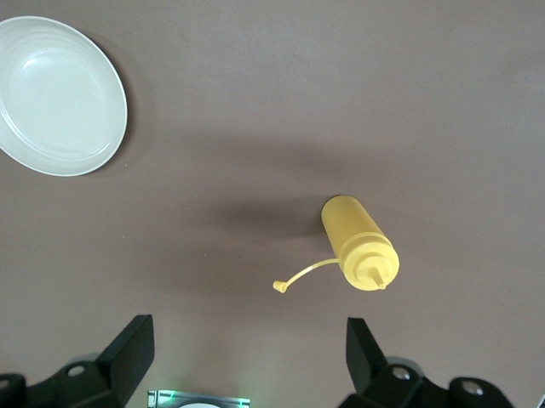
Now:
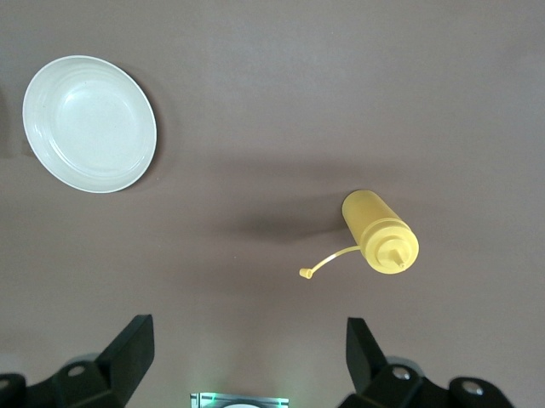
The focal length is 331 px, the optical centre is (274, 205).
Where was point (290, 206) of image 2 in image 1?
[268, 206]
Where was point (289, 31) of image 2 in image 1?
[283, 17]
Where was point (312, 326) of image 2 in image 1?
[281, 330]
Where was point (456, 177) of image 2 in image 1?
[439, 190]
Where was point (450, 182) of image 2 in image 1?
[433, 194]
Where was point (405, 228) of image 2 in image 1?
[387, 244]
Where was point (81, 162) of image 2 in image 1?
[38, 140]
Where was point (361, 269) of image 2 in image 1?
[336, 276]
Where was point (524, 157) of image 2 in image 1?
[508, 176]
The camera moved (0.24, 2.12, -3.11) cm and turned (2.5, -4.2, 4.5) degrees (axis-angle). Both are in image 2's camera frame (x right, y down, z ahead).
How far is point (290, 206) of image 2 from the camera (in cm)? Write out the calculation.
In image 1: (268, 206)
Lens distortion: small
Corrected for the turn = (268, 206) rotated by (-2.5, 4.2, -4.5) degrees = (293, 220)
Parallax in y = 220 - 206 = 14 px
Pixels from centre = 220 - 205 = 15 px
Depth = (focal length · move down - pixels from centre · move ahead) / parallax = (331 · 2.12 - 15 · (-3.11)) / 14 = (701.72 - (-46.65)) / 14 = 748.37 / 14 = 53.5 cm
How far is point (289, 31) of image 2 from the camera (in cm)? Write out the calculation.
In image 1: (283, 17)
Lens distortion: small
Corrected for the turn = (283, 17) rotated by (-2.5, 4.2, -4.5) degrees = (293, 34)
Parallax in x = 293 - 289 = 4 px, too small to triangulate
Depth by eye ≈ 46.0 cm
